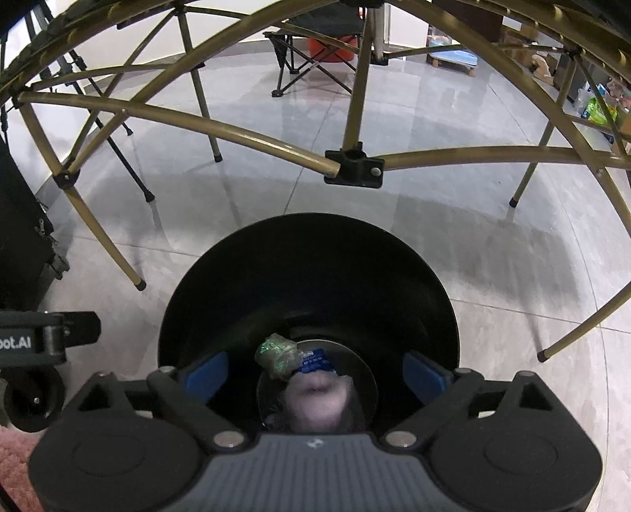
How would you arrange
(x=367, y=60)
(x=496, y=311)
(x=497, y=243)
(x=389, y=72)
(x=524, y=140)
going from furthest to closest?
(x=389, y=72) > (x=524, y=140) > (x=497, y=243) > (x=496, y=311) > (x=367, y=60)

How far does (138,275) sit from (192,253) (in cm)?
12.4

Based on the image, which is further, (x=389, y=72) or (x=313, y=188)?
(x=389, y=72)

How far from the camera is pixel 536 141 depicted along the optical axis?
2.776ft

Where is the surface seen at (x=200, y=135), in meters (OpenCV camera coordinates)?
(-0.382, -0.493, 0.822)

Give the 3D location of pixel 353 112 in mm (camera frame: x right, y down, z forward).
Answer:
(35, -161, 237)

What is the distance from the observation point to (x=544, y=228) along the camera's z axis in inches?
23.39

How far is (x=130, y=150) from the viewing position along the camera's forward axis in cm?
83.6

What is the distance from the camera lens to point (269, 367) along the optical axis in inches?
14.89

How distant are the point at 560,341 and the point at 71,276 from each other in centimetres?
107.4

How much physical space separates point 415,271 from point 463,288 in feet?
1.157

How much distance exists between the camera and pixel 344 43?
1.293 feet

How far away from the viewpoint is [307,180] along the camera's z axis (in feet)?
2.210

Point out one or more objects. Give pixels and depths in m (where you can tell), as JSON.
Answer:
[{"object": "black round bin", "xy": [308, 252], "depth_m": 0.277}, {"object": "purple fluffy cloth", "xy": [316, 406]}, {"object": "blue packet", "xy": [316, 360], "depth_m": 0.402}, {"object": "green crumpled wrapper", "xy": [276, 357], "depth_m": 0.378}, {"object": "folding chair", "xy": [322, 23]}]

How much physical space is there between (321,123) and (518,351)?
81.6 cm

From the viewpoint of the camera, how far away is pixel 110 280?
54.5cm

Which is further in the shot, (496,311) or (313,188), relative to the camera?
(313,188)

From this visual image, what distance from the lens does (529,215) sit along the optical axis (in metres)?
0.617
